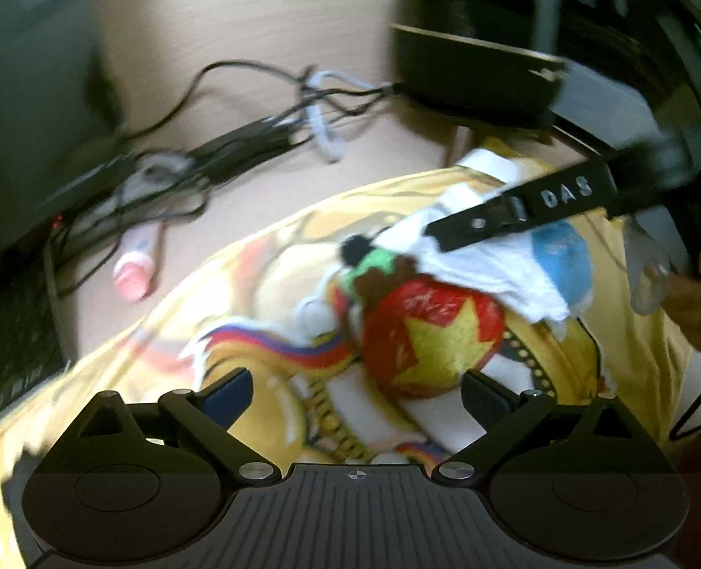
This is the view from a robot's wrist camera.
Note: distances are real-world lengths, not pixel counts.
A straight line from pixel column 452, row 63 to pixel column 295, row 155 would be 8.0 inches long.
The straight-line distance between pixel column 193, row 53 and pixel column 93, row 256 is 9.9 inches.
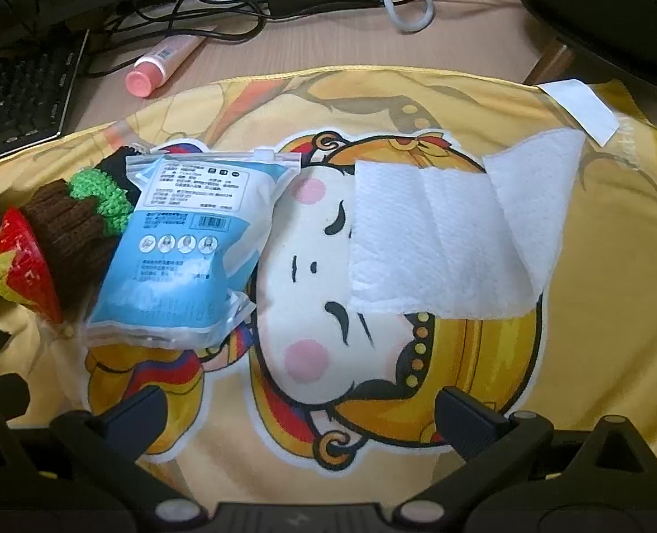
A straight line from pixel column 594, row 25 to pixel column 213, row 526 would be 13.1 inches long.
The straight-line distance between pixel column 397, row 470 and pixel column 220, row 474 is 3.2 inches.
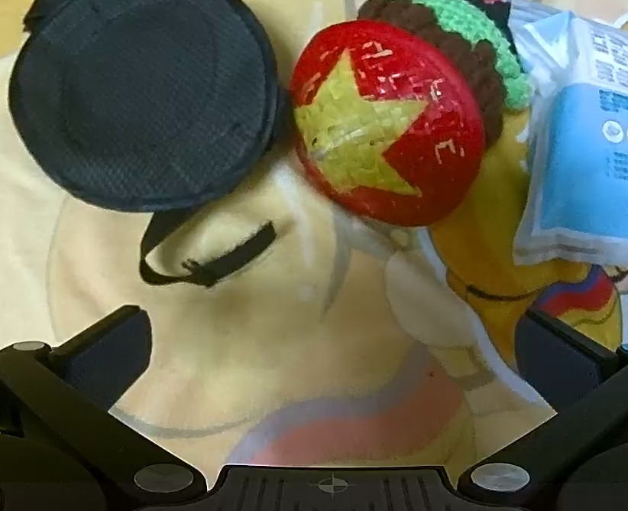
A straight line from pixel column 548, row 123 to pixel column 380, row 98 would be 3.0 inches long.
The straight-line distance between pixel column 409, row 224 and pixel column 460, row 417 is 2.9 inches.
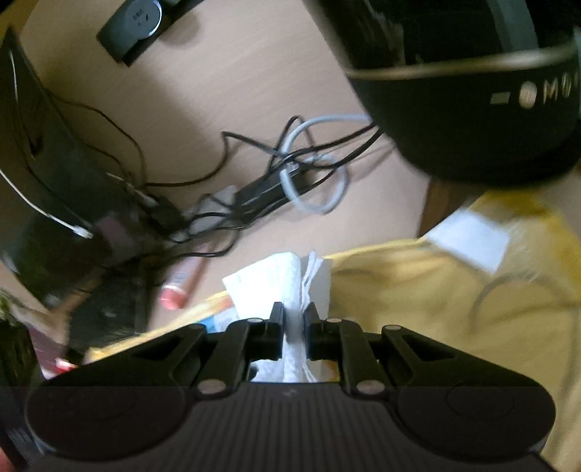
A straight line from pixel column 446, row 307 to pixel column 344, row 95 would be 11.7 inches long.
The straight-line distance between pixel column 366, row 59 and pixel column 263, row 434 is 7.2 inches.
